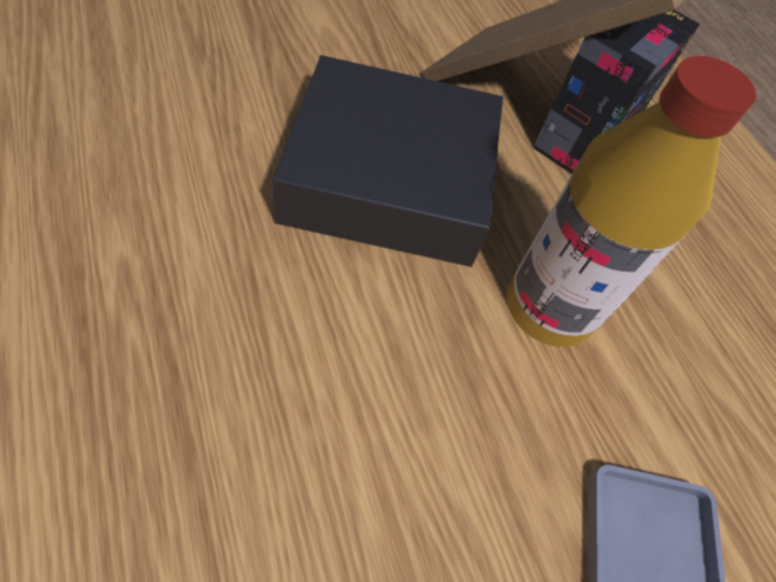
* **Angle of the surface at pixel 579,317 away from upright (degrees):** 0 deg
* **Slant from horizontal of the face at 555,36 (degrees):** 90 deg
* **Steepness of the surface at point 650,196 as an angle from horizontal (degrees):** 64 deg
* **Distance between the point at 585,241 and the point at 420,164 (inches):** 4.6 in
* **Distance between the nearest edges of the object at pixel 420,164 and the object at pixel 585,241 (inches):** 1.0 in
